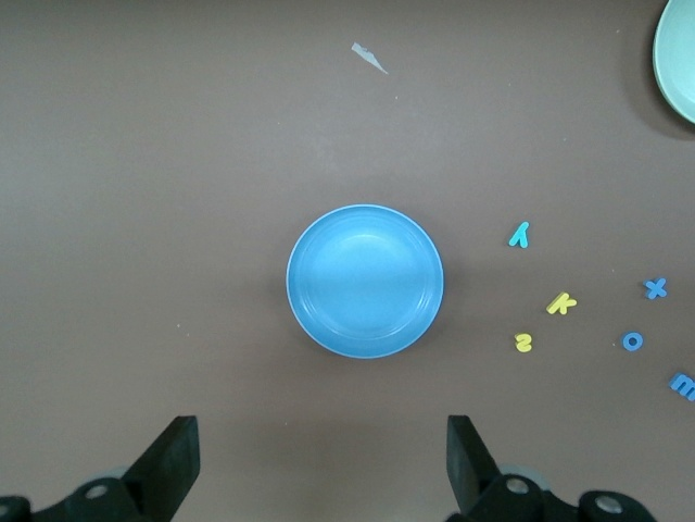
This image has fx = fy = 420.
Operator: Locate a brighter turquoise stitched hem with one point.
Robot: Not in the image
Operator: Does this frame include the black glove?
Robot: No
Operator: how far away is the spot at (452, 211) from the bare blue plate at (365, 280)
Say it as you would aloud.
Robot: Fourteen centimetres
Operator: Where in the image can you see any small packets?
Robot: Not in this picture
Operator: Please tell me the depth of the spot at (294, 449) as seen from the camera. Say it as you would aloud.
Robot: Sixty centimetres
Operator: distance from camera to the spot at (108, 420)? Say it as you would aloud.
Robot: Sixty centimetres
